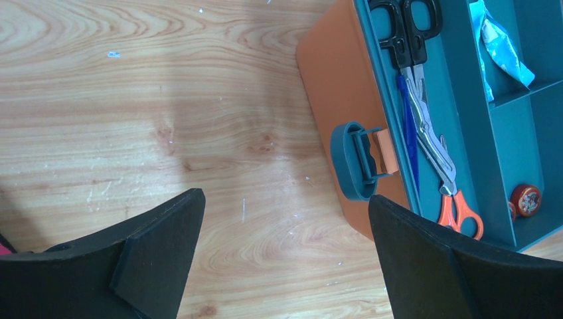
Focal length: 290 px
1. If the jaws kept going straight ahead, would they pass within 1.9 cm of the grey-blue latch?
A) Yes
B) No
B
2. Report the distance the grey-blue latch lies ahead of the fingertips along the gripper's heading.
2.4 cm.
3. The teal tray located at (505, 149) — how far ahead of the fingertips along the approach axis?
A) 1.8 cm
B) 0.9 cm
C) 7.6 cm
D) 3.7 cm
C
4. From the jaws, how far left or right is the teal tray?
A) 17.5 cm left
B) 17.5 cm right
B
